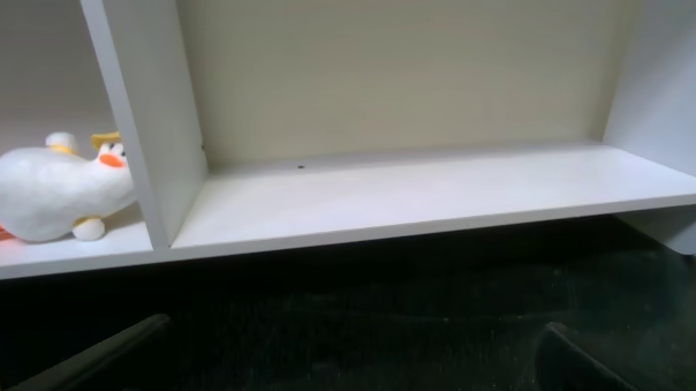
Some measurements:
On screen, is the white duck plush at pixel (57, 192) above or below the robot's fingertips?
Above.

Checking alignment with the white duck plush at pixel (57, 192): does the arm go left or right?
Left.

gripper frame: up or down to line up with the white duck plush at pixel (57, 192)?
Down.

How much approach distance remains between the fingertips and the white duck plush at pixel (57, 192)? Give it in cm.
About 17.9 cm.

